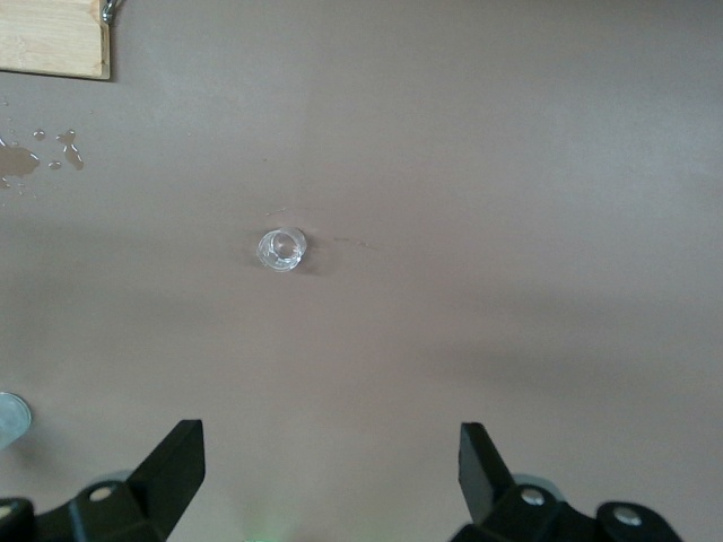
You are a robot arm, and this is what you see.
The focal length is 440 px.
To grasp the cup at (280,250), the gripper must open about 6.4 cm.
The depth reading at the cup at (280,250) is 55.6 cm.
